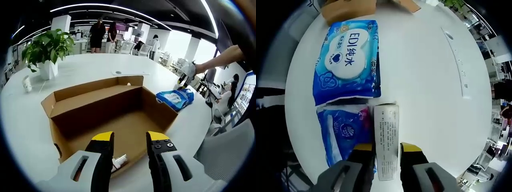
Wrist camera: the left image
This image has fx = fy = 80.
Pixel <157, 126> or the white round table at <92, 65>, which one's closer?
pixel <157, 126>
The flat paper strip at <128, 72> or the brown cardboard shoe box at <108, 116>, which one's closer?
brown cardboard shoe box
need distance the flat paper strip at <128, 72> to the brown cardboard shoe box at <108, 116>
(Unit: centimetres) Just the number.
39.2
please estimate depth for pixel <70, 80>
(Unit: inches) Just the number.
14.5
